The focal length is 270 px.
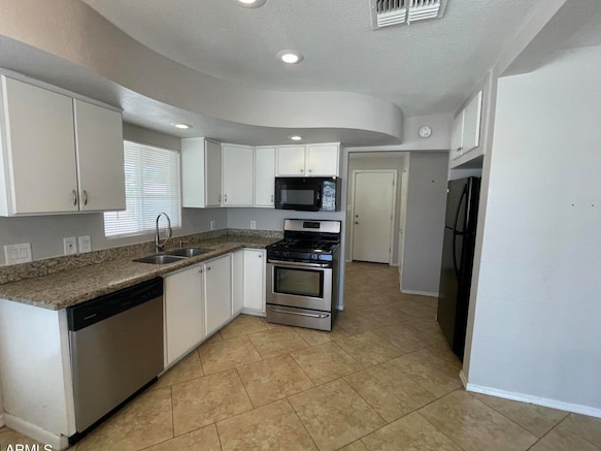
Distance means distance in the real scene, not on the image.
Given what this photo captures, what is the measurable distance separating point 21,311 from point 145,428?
1.02 m

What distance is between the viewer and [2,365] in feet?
5.48

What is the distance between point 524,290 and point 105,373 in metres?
2.86

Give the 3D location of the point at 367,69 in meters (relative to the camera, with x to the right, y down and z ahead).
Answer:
(0.51, -1.18, 2.04)

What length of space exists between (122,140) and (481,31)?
2.49m

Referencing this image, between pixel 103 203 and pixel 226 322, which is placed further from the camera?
pixel 226 322

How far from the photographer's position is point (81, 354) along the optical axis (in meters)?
1.54

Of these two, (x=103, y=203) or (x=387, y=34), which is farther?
(x=103, y=203)

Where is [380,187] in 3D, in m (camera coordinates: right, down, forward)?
(1.77, -0.84, 5.93)

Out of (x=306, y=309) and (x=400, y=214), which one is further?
(x=400, y=214)

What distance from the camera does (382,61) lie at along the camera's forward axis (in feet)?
6.30

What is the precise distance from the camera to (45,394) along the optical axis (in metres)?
1.55

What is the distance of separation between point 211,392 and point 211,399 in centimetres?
8

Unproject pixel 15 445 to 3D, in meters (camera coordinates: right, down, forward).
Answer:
(-1.67, 1.29, 1.58)

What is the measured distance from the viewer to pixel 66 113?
164 centimetres

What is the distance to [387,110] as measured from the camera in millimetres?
2682

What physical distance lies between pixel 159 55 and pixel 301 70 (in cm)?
99

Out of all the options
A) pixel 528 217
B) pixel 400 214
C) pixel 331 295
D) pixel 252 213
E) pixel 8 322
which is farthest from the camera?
pixel 400 214

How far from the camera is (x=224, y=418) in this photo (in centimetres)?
180

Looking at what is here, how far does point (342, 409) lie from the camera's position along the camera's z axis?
1.90 meters

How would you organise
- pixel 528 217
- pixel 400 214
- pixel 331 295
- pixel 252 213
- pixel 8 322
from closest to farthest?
pixel 8 322 → pixel 528 217 → pixel 331 295 → pixel 252 213 → pixel 400 214

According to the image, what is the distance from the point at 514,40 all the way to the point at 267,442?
2846mm

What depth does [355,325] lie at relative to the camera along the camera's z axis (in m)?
3.15
